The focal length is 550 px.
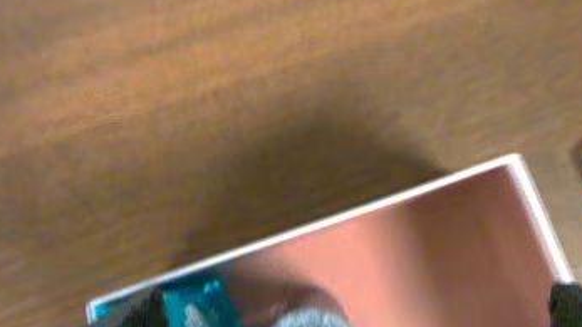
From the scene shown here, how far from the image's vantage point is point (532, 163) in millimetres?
325

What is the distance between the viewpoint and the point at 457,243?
0.319 metres

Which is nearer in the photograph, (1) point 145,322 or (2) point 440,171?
(1) point 145,322

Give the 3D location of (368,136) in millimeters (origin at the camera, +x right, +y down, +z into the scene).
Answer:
(48, -17, 334)

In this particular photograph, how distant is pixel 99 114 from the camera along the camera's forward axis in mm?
346

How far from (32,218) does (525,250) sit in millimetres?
273

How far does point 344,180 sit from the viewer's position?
33.1 centimetres

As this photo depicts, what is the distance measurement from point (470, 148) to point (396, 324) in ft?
0.375

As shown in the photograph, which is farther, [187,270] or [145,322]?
[187,270]

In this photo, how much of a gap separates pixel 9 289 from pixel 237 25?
0.200 meters

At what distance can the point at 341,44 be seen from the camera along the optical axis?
0.346m

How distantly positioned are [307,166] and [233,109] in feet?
0.190

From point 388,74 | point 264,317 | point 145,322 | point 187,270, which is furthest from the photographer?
point 388,74

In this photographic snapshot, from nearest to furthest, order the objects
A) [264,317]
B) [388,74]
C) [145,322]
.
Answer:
1. [145,322]
2. [264,317]
3. [388,74]

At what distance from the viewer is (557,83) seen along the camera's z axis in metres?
0.333

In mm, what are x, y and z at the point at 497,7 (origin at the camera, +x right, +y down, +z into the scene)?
(138, -104, 345)

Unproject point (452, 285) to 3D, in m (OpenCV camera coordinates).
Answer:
(0.095, 0.072, 0.316)

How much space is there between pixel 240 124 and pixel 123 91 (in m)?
0.075

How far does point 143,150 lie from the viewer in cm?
34.1

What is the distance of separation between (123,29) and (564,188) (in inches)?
11.61

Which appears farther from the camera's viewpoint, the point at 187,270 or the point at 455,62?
the point at 455,62

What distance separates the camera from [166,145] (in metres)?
0.341

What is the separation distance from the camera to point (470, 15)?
1.132ft
